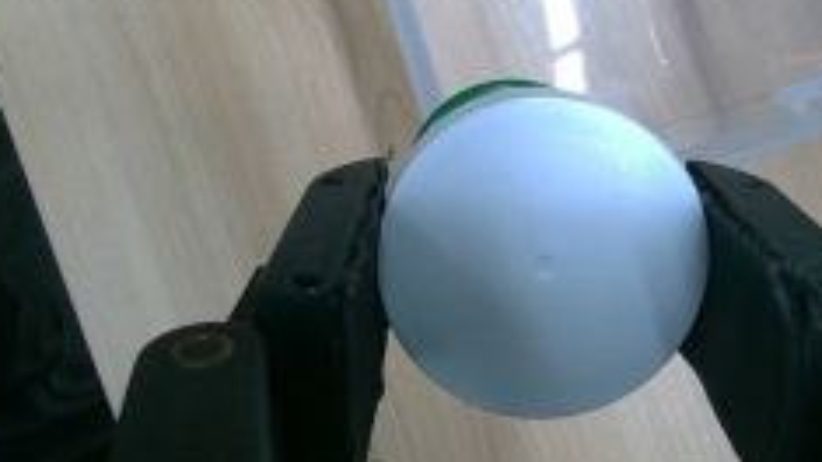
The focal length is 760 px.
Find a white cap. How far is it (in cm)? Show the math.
Location: (543, 222)
Edges: (543, 89), (543, 414)
Size in pixels = 414 − 89 = 325 px
Actual size ≈ 3.8 cm
Distance from the camera = focal length × actual size ÷ size in pixels = 760 × 3.8 ÷ 325 = 8.9 cm
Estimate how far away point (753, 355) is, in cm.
7.9
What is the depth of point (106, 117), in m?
0.28
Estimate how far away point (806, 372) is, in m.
0.07
